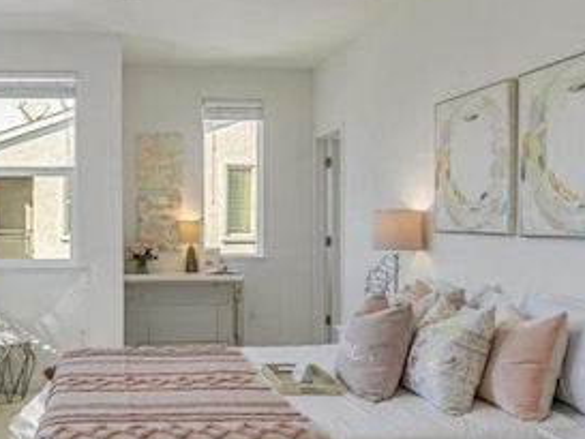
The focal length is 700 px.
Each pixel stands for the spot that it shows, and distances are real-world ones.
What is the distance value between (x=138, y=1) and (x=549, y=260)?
284cm

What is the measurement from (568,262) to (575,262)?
39mm

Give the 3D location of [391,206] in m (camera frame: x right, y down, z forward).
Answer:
(0.64, -0.08, 4.89)

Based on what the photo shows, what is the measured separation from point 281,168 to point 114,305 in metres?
2.25

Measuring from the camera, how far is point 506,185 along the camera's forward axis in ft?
11.5

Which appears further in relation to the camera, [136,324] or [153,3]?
[136,324]

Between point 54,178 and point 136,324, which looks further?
point 136,324

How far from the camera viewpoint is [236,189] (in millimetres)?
6641

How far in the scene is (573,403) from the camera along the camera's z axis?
9.13 feet

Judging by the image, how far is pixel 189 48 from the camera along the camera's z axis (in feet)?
18.6

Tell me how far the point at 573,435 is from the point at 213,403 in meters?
1.21

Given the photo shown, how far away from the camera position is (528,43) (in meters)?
3.39

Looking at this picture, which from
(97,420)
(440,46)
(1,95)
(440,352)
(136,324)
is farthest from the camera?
(136,324)

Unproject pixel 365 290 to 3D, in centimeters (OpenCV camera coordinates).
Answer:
(50, 52, 521)

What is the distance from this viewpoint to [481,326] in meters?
2.89

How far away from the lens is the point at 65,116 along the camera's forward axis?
516 cm

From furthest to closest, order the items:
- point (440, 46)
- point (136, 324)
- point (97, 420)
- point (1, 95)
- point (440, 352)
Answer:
1. point (136, 324)
2. point (1, 95)
3. point (440, 46)
4. point (440, 352)
5. point (97, 420)

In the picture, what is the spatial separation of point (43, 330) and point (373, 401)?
312cm

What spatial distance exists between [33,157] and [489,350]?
3702 millimetres

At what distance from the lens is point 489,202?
366 centimetres

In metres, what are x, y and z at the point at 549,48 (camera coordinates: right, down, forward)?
(1.07, -0.73, 3.24)

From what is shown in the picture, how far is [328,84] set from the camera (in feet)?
20.5
